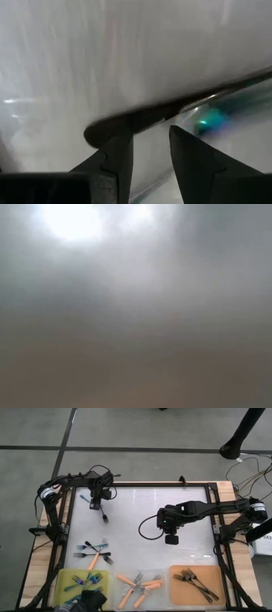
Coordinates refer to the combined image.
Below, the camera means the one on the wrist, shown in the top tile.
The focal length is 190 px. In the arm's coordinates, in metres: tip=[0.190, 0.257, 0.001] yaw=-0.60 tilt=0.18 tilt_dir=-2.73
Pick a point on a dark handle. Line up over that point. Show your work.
Dark handle: at (120, 122)
Spot straight below the gripper: (152, 131)
Gap right in the image ~ -0.018 m
Gap up in the image ~ 0.006 m
Image right, in the arm's axes = (cos(yaw), sin(yaw)) = (cos(-0.60), sin(-0.60)) = (0.825, -0.565)
Image up, in the arm's axes = (-sin(yaw), cos(yaw)) = (0.565, 0.825)
Move = gap right * image right + gap up * image up = -0.018 * (0.825, -0.565) + 0.006 * (0.565, 0.825) = (-0.011, 0.015) m
Target = tip + move = (0.190, 0.257) + (-0.011, 0.015) = (0.179, 0.272) m
Length of the move = sqrt((-0.011)**2 + 0.015**2) = 0.019 m
Lined up before the move (within 0.02 m)? 0.019 < 0.02, so yes
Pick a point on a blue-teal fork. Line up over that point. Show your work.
Blue-teal fork: at (212, 119)
Spot straight below the gripper: (152, 131)
Gap right in the image ~ 0.033 m
Gap up in the image ~ 0.009 m
Image right, in the arm's axes = (cos(yaw), sin(yaw)) = (cos(-0.60), sin(-0.60)) = (0.825, -0.565)
Image up, in the arm's axes = (-sin(yaw), cos(yaw)) = (0.565, 0.825)
Move = gap right * image right + gap up * image up = 0.033 * (0.825, -0.565) + 0.009 * (0.565, 0.825) = (0.032, -0.011) m
Target = tip + move = (0.190, 0.257) + (0.032, -0.011) = (0.222, 0.246) m
Length of the move = sqrt(0.032**2 + (-0.011)**2) = 0.034 m
Lined up before the move (within 0.02 m)? 0.034 >= 0.02, so no
